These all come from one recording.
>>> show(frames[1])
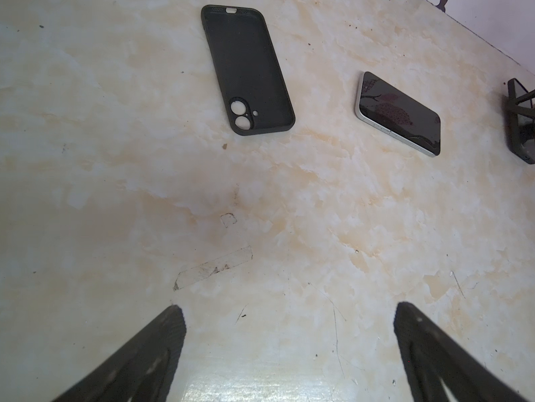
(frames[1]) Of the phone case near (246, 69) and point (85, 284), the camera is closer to point (85, 284).
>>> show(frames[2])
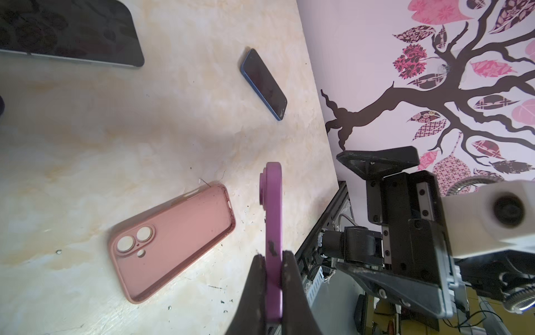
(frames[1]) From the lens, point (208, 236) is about 21.0 centimetres away.
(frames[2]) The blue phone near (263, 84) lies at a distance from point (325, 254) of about 42.4 centimetres.
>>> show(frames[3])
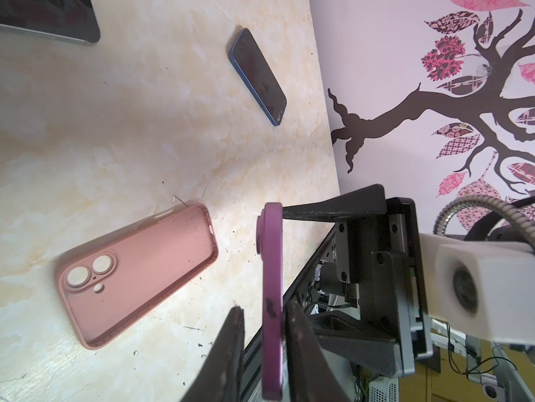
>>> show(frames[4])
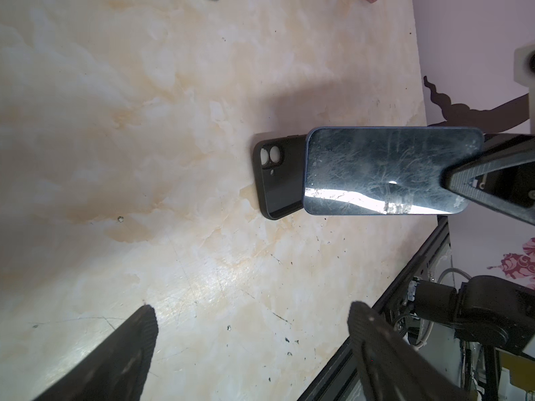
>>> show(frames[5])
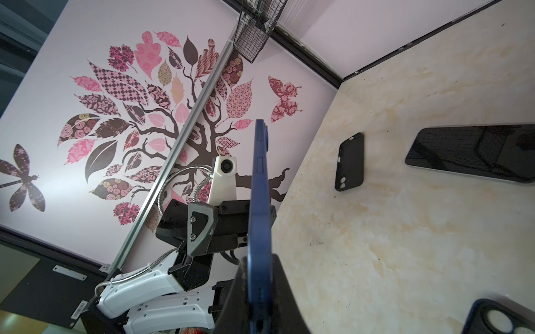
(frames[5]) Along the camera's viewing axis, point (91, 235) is 65.2 centimetres out.
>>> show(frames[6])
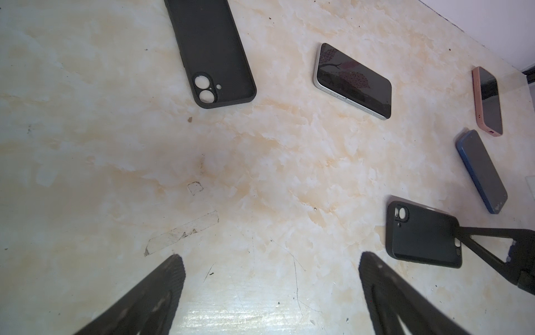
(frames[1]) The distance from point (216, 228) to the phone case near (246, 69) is 17.0 centimetres.
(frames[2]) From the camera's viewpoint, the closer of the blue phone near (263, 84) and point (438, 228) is point (438, 228).
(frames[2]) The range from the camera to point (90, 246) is 17.6 centimetres.
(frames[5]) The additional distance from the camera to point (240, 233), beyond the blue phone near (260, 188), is 21.7 centimetres.
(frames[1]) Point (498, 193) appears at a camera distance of 32.5 centimetres.
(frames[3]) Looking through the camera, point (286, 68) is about 46.3 centimetres away.
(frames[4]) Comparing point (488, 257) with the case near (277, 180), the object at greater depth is point (488, 257).
